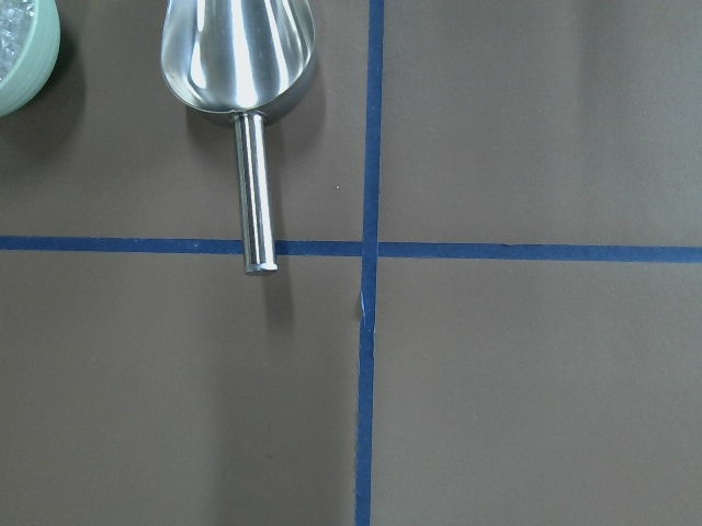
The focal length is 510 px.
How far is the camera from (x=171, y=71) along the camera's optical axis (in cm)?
31.5

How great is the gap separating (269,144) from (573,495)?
0.990 feet

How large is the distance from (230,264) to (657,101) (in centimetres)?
29.9

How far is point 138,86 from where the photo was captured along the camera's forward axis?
1.172 feet

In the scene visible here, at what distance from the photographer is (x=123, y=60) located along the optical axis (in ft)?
1.178

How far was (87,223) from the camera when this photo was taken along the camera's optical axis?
13.98 inches

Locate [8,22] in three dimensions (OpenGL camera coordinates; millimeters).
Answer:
(-224, 156, -327)

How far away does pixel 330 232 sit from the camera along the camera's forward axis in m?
0.340

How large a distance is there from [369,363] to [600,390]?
0.483 ft

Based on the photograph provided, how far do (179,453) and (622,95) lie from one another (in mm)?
376

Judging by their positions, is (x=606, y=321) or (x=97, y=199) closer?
(x=606, y=321)

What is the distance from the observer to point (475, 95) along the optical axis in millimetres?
336

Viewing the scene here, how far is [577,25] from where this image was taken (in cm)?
33.3

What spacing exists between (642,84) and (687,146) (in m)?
0.049

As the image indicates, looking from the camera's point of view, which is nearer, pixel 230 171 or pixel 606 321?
pixel 606 321

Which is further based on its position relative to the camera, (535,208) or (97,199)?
(97,199)

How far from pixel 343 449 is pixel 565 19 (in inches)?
12.56

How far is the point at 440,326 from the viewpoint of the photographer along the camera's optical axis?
0.331 m

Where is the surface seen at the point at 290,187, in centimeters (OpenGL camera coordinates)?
(-4.2, 5.0, -34.4)

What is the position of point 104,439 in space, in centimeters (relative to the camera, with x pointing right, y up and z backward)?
(-16.9, -12.2, -34.6)

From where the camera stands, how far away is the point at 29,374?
0.353m
